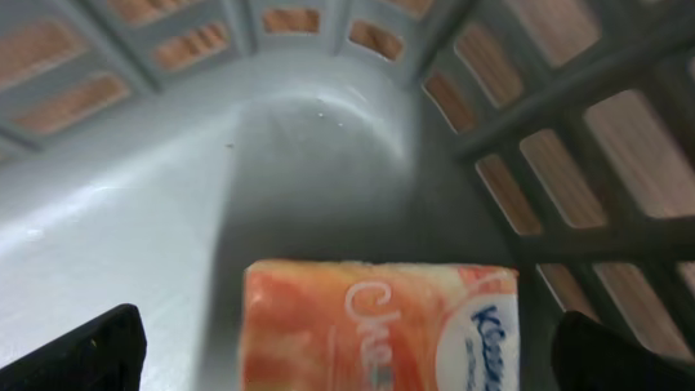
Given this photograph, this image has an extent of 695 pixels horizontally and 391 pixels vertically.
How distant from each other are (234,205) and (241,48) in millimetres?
47

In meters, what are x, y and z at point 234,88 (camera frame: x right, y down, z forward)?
(-0.035, -0.033, 0.129)

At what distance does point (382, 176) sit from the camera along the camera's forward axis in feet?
0.438

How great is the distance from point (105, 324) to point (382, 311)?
0.059m

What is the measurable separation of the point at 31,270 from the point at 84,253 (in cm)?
1.4

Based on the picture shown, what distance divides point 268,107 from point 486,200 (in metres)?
0.074

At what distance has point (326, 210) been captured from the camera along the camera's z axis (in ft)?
0.430

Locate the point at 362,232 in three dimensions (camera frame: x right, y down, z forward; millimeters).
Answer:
(5, 12, 132)

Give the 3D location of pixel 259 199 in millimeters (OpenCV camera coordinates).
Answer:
(-27, 1, 130)

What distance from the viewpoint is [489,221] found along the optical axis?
0.429 ft

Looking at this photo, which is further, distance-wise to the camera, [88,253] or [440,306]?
[88,253]

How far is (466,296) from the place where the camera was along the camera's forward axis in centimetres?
10.3

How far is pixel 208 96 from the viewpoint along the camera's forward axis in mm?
127

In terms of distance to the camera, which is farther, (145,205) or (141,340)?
(145,205)

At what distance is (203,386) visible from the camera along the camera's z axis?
0.124 meters

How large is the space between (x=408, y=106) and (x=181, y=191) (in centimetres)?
7.4

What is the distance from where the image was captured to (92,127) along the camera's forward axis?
11.7cm

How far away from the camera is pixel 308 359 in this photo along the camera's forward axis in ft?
0.320

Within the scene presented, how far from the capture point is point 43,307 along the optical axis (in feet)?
0.392

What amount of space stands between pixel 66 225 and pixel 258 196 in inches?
2.17

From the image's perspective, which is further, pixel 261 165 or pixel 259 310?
pixel 261 165
